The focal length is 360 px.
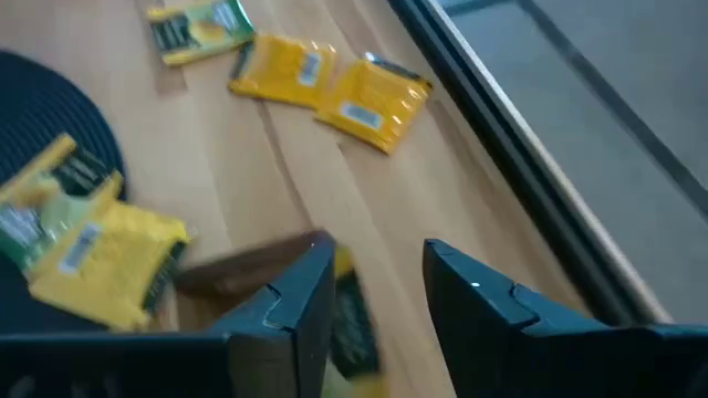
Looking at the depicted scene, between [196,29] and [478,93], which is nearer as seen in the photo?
[478,93]

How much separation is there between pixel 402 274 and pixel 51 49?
0.33 meters

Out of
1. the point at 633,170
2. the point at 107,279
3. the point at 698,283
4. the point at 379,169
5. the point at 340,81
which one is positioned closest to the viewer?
the point at 107,279

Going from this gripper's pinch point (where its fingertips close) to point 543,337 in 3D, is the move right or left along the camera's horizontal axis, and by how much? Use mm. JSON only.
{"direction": "right", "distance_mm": 19}

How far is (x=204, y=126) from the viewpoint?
0.26 meters

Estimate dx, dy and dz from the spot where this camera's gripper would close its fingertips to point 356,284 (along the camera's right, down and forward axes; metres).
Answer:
(-0.008, 0.019, 0.045)

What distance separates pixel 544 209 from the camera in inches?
8.78

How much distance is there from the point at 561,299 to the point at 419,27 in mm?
227

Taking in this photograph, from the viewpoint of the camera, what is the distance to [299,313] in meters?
0.06

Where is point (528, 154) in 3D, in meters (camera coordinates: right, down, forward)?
(0.117, -0.028, 0.235)

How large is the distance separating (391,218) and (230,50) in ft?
0.62

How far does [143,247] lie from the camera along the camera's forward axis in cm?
21.0

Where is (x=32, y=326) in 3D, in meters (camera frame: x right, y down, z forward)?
(-0.176, 0.072, 0.197)

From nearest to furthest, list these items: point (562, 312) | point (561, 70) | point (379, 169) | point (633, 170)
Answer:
1. point (562, 312)
2. point (379, 169)
3. point (633, 170)
4. point (561, 70)

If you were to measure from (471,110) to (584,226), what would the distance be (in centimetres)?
10.7

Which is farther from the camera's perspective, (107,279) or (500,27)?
(500,27)

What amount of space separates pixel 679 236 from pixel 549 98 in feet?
2.08

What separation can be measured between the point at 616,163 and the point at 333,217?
4.673 ft

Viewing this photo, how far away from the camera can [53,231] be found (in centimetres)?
21.3

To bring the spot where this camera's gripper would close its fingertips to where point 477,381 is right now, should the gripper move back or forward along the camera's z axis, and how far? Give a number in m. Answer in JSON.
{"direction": "back", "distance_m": 0.036}

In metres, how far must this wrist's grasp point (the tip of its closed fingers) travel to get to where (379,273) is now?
0.11

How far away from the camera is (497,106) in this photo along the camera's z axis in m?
0.25

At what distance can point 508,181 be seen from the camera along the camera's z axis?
9.65 inches

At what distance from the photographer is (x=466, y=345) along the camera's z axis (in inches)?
3.06

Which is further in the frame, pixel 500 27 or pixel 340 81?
pixel 500 27

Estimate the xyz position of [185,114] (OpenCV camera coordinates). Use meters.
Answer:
(-0.122, -0.060, 0.263)

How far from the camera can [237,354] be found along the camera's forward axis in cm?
3.4
